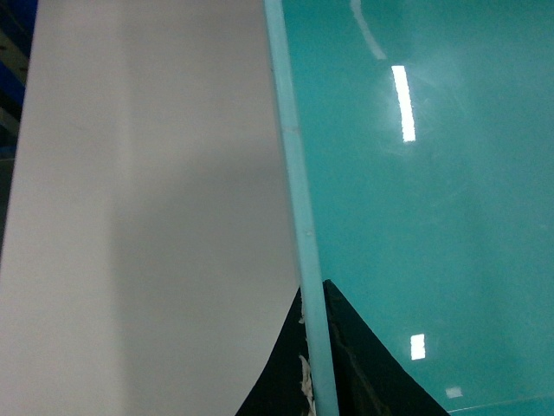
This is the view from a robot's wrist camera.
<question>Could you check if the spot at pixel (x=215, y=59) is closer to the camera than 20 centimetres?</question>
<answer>No.</answer>
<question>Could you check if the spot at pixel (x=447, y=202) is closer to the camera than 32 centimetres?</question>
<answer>Yes.</answer>
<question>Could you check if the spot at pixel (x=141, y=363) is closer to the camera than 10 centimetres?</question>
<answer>No.</answer>
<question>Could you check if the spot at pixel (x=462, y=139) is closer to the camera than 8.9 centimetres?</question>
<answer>No.</answer>
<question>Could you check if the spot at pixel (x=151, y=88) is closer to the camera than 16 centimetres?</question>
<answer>No.</answer>
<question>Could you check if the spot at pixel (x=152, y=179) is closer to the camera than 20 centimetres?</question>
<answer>No.</answer>
